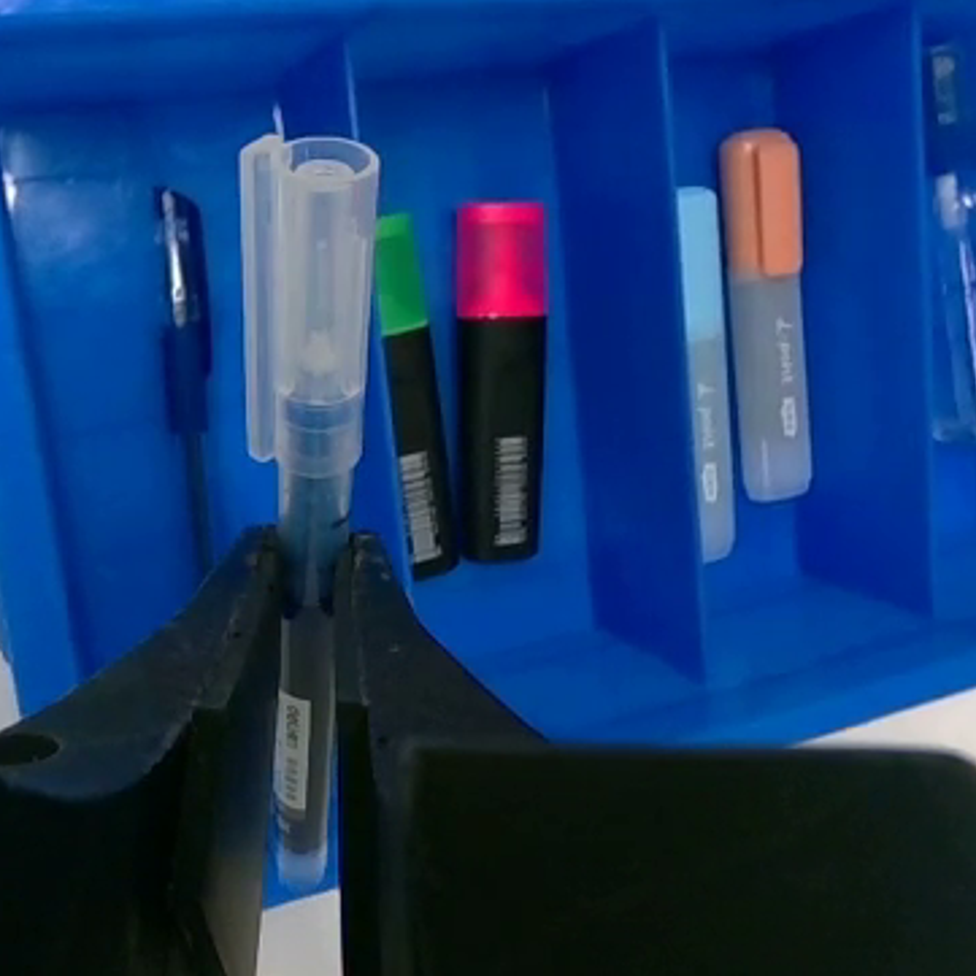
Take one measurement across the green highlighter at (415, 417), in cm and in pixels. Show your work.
True size ≈ 10.4 cm
Endpoints: (391, 216), (435, 575)
Size in pixels = √((435 − 391)² + (575 − 216)²) = 362 px
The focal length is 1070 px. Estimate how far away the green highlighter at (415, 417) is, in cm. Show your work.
Distance from the camera = focal length × true size / size in pixels = 1070 × 10.4 / 362 = 30.7 cm
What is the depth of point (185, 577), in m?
0.300
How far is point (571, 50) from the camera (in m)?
0.290
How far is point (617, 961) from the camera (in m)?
0.030
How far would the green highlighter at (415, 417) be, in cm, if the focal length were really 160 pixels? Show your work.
Distance from the camera = focal length × true size / size in pixels = 160 × 10.4 / 362 = 4.6 cm
